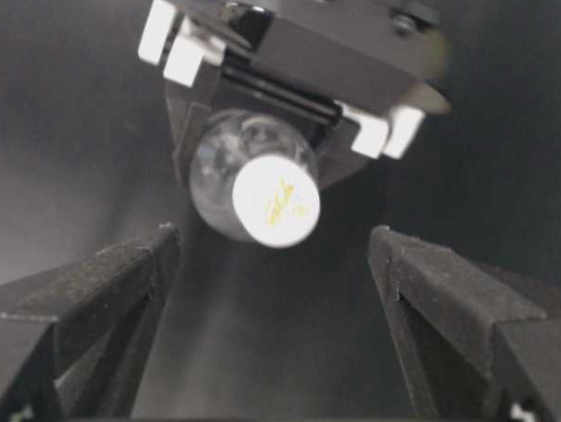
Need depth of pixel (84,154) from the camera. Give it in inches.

15.9

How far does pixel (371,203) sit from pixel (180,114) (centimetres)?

17.5

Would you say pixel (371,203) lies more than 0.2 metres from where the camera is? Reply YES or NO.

YES

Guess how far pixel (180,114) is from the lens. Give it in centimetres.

32.0

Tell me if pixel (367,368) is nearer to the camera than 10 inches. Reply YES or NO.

NO

